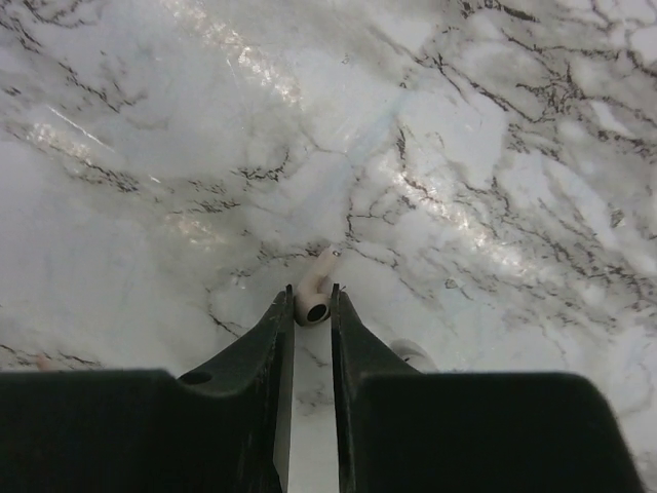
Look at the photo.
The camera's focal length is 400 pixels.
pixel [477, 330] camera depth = 16.4 cm
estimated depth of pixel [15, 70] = 13.1 cm
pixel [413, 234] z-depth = 15.3 cm
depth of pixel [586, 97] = 14.6 cm
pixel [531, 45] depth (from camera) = 14.0 cm
